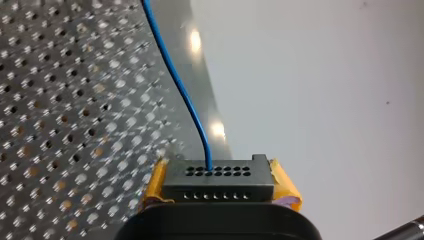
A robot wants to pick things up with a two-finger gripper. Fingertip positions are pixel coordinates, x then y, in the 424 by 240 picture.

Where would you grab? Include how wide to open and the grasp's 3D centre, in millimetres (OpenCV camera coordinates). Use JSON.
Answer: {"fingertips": [[144, 56], [171, 47]], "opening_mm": 29, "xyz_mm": [-55, -76, 300]}

